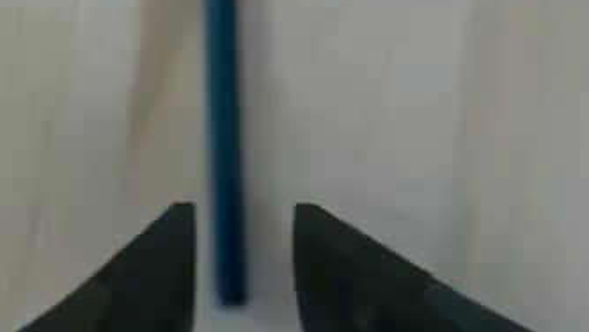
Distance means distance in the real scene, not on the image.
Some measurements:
distance from the point at column 573, row 197 to the point at column 47, row 196 is roughly 12.3 centimeters
distance from the point at column 203, row 32 to the point at column 261, row 265 is roughly 5.3 centimeters
distance from the point at column 165, row 233 to the point at column 171, row 325 is roughly 2.1 centimeters
The range from the camera to the point at column 203, row 32 is 12.4 centimeters.
The camera is separated from the point at column 47, row 196 by 11.4 centimeters.
